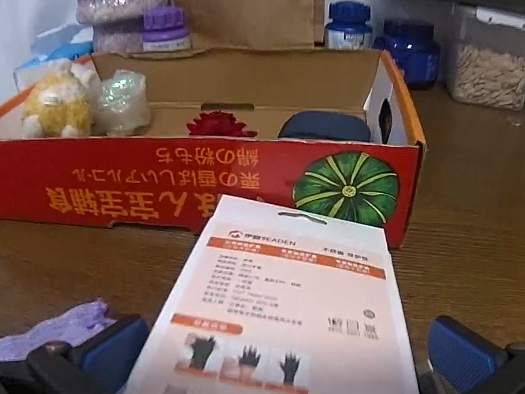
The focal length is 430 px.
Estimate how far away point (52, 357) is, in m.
0.08
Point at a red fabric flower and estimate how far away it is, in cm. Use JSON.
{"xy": [219, 122], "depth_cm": 33.1}
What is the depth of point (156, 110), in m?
0.44
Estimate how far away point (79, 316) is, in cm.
17.6
